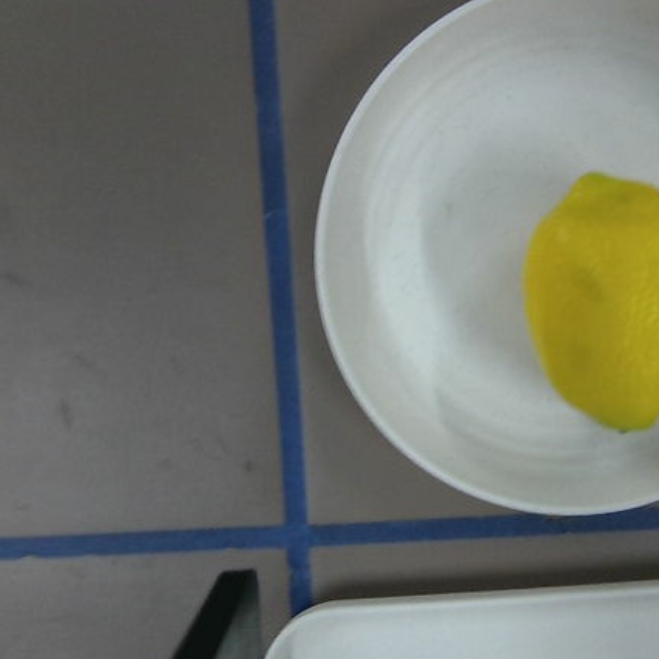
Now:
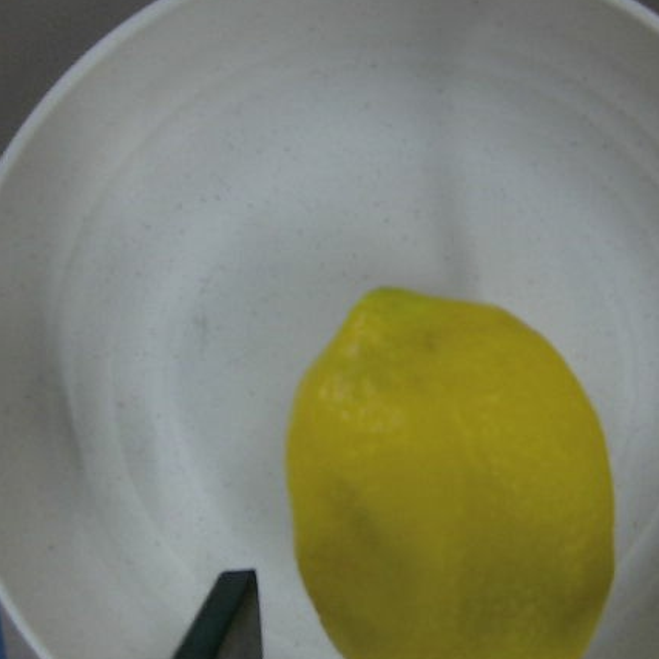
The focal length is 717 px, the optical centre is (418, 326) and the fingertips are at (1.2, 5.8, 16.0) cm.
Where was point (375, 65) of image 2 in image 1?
[567, 47]
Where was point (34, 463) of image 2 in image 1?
[349, 289]
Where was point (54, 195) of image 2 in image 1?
[379, 121]
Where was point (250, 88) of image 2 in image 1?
[492, 59]
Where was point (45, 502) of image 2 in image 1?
[353, 313]
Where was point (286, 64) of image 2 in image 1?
[515, 45]
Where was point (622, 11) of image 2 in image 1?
out of view
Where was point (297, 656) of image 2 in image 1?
[492, 423]
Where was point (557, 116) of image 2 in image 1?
out of view
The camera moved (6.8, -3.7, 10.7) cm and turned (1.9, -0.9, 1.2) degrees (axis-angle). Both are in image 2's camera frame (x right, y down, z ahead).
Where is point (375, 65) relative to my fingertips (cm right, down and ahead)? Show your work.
Match in image 1: (567, 47)
Lens distortion: small
Corrected for the turn = (567, 47) rotated by (-1.9, 0.9, -1.2) degrees = (571, 70)
Disparity in x = 571 - 375 = 196 px
Pixels from centre = 571 - 418 = 153 px
Depth = (focal length · move right - pixels from centre · move ahead) / disparity = (717 · 6.8 - 153 · 10.7) / 196 = (4875.6 - 1637.1) / 196 = 3238.5 / 196 = 16.5 cm
Right of the camera = (x - centre x) · depth / focal length = (375 - 418) · 16.5 / 717 = -1.0 cm
Down from the camera = (y - centre y) · depth / focal length = (65 - 326) · 16.5 / 717 = -6.0 cm
From the fingertips = (right, down, depth) - fingertips = (-1.0, -6.0, 16.5) - (1.2, 5.8, 16.0) = (-2.2, -11.8, 0.5) cm
Is that point where the fingertips would close? no
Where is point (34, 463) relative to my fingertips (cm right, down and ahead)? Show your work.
Match in image 1: (349, 289)
Lens distortion: small
Corrected for the turn = (349, 289) rotated by (-1.9, 0.9, -1.2) degrees = (360, 314)
Disparity in x = 360 - 34 = 326 px
Pixels from centre = 360 - 418 = -58 px
Depth = (focal length · move right - pixels from centre · move ahead) / disparity = (717 · 6.8 - (-58) · 10.7) / 326 = (4875.6 - (-620.6)) / 326 = 5496.2 / 326 = 16.9 cm
Right of the camera = (x - centre x) · depth / focal length = (34 - 418) · 16.9 / 717 = -9.1 cm
Down from the camera = (y - centre y) · depth / focal length = (463 - 326) · 16.9 / 717 = 3.2 cm
From the fingertips = (right, down, depth) - fingertips = (-9.1, 3.2, 16.9) - (1.2, 5.8, 16.0) = (-10.3, -2.6, 0.9) cm
Is that point where the fingertips would close? no
